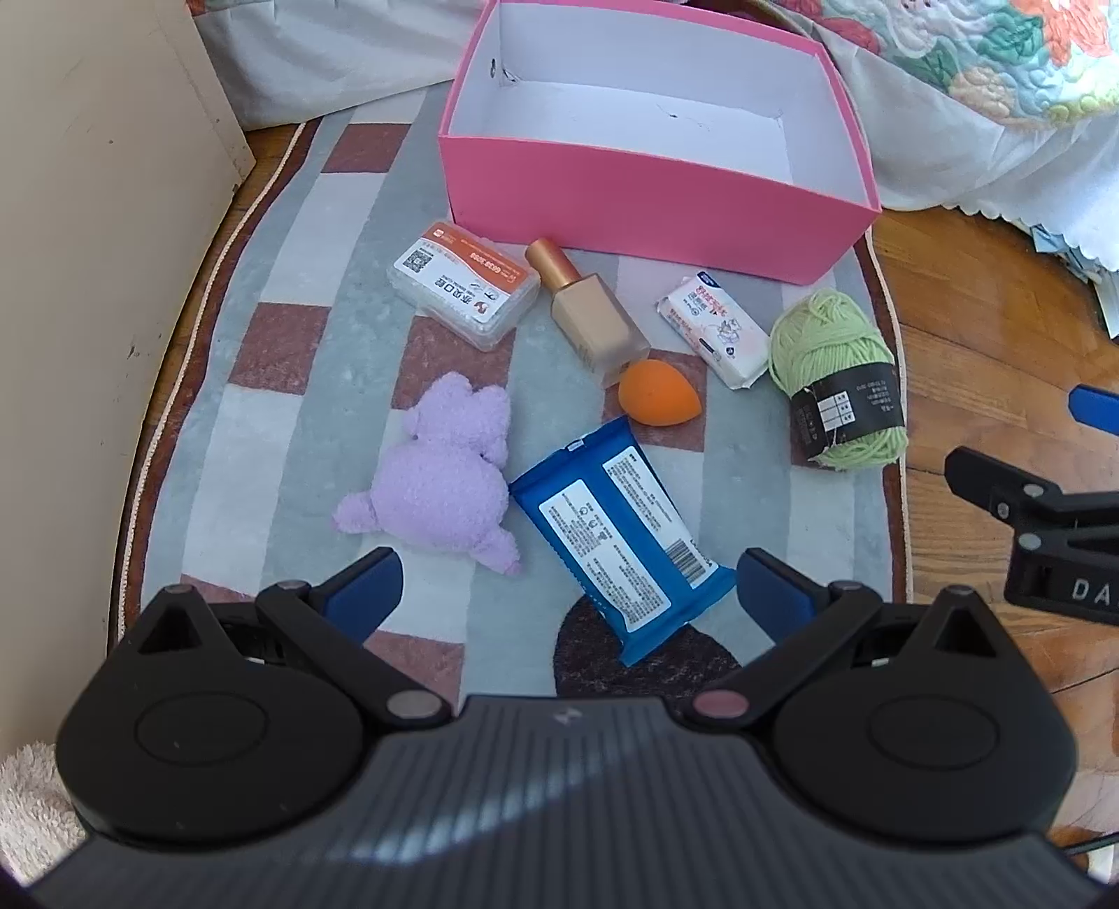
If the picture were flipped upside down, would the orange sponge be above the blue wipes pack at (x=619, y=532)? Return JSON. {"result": "no"}
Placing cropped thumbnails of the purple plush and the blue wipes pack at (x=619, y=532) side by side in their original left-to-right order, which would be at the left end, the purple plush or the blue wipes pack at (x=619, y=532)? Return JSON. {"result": "the purple plush"}
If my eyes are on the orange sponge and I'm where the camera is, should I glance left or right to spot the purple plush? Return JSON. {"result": "left"}
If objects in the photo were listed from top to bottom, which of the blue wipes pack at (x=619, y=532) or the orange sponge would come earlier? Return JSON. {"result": "the orange sponge"}
